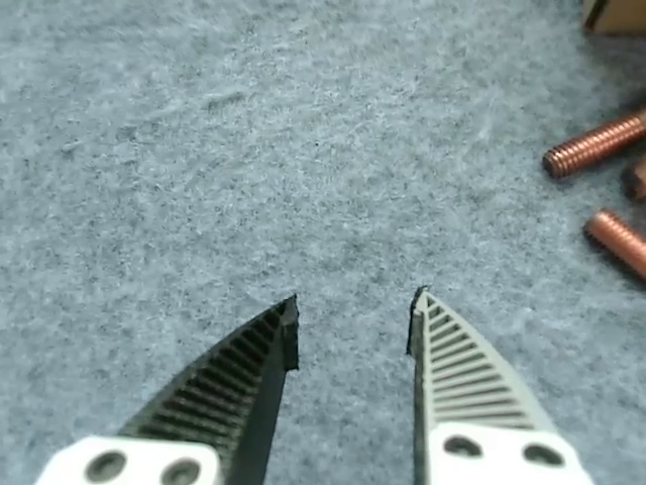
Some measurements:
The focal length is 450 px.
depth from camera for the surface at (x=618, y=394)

0.129 metres

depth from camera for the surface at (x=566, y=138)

0.144 metres

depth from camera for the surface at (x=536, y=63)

0.150 metres

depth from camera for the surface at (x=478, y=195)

0.146 metres

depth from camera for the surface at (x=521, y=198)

0.144 metres

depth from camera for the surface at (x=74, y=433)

0.157 metres

